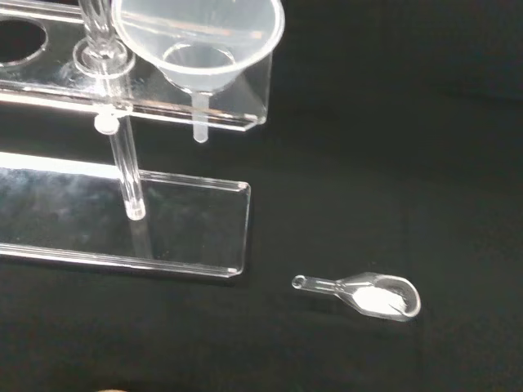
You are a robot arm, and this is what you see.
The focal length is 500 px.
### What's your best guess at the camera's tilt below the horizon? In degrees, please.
~56°

